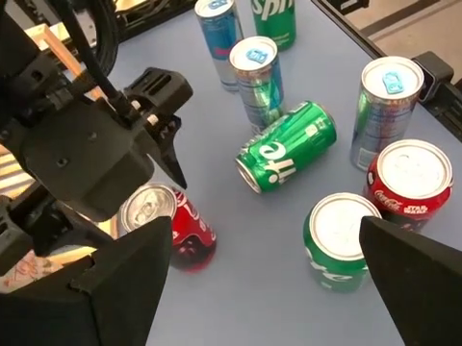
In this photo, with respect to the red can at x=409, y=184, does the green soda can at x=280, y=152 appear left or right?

left

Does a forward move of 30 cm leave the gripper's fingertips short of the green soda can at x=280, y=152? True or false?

false

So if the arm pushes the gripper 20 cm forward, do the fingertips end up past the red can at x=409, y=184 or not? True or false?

true

